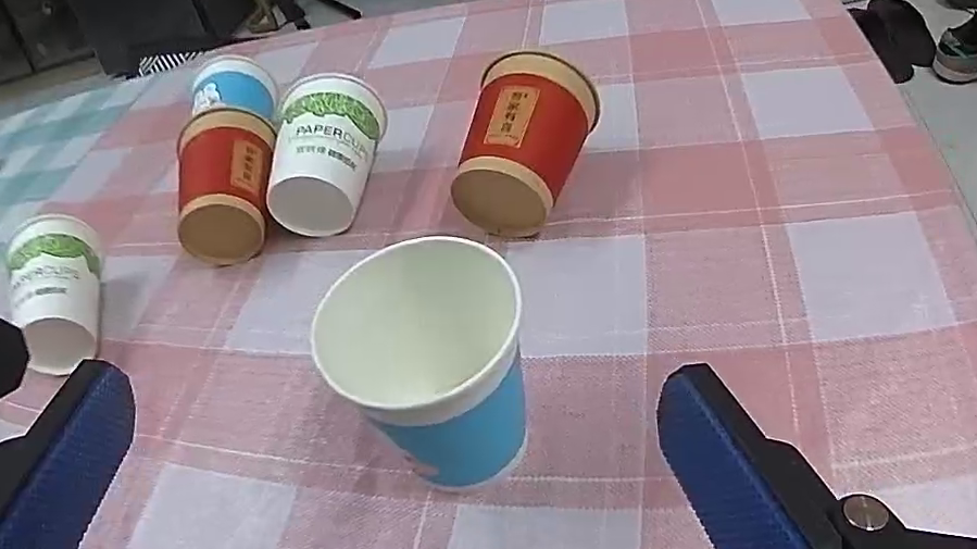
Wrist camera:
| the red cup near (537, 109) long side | 10 centimeters |
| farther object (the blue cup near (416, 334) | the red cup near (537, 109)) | the red cup |
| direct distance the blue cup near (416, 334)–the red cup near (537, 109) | 15 centimeters |
